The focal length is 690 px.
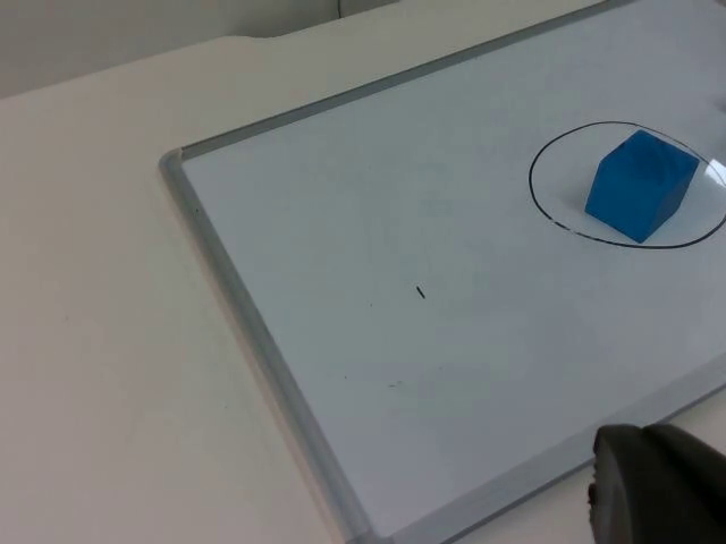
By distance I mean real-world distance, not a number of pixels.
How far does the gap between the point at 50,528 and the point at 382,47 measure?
0.52 metres

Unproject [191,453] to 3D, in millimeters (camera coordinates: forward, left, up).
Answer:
(417, 105, -101)

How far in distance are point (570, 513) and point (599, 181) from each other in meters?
0.23

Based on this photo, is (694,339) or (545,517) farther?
(694,339)

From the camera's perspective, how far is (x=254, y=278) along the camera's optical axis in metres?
0.51

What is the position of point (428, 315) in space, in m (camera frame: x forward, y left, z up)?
(0.475, -0.042, -0.021)

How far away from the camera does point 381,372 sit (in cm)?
44.8

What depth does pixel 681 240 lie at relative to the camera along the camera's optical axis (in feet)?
1.67

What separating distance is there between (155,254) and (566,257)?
0.30 metres

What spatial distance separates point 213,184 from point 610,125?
33.8 cm

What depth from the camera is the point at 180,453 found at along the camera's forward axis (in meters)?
0.42

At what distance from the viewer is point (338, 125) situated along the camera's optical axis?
0.61 metres

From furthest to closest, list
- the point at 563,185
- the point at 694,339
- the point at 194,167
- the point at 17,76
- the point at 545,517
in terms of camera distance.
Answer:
the point at 17,76 → the point at 194,167 → the point at 563,185 → the point at 694,339 → the point at 545,517

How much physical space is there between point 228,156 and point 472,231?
221 millimetres

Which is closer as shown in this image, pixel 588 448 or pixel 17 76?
pixel 588 448

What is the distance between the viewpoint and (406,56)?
68.1cm

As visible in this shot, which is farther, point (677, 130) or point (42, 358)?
point (677, 130)

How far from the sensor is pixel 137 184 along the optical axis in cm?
57.6

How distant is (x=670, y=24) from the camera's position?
0.69m

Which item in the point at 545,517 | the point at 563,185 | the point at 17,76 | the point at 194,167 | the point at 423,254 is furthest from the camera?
the point at 17,76

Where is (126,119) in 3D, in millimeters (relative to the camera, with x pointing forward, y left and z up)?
(634, 218, 149)

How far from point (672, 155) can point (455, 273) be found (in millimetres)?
170

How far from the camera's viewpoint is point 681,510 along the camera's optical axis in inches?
3.46
